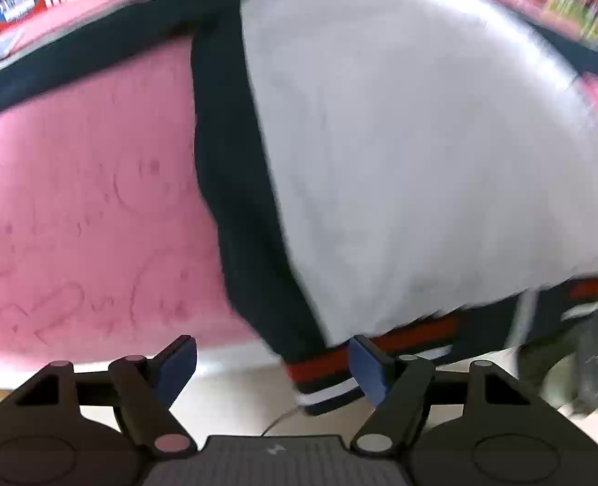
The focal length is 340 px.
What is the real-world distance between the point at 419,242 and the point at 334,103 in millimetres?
122

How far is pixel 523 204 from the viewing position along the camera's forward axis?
0.220 metres

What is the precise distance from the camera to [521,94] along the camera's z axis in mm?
284

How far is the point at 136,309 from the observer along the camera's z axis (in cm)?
17.3

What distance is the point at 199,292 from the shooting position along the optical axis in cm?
18.0

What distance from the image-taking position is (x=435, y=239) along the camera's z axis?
202mm

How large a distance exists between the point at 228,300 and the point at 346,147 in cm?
12.7

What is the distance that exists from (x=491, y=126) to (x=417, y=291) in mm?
175

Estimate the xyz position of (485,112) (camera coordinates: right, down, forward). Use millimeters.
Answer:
(169, -119, 261)

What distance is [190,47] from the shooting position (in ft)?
0.899

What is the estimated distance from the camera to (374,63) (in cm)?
27.1

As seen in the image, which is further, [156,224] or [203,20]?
[203,20]

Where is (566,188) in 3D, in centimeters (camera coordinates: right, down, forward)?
(24.0, -5.2, 23.4)

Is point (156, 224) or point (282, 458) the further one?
point (156, 224)

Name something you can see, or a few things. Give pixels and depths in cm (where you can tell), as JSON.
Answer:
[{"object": "jacket", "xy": [414, 146], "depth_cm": 23.2}, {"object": "striped hem", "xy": [406, 338], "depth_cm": 18.1}, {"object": "red crate", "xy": [0, 12]}]

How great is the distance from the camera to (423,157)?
0.229 meters

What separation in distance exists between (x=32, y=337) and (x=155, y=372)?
0.474 ft

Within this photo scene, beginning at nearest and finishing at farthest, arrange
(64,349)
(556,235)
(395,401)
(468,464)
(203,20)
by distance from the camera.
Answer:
(468,464) < (395,401) < (64,349) < (556,235) < (203,20)
